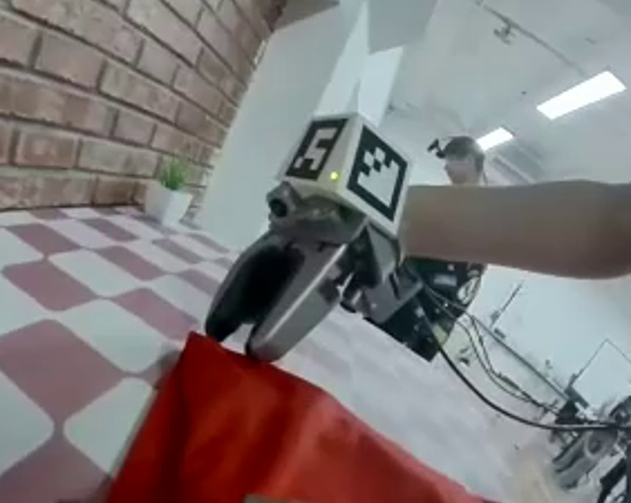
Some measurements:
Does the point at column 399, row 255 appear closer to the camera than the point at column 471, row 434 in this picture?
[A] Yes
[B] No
A
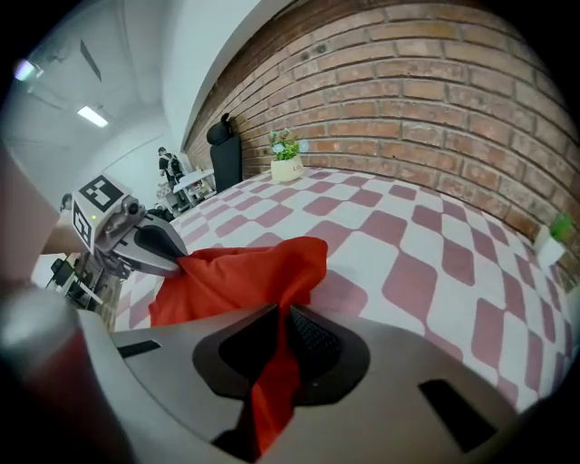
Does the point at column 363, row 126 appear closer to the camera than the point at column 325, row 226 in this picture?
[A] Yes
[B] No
B
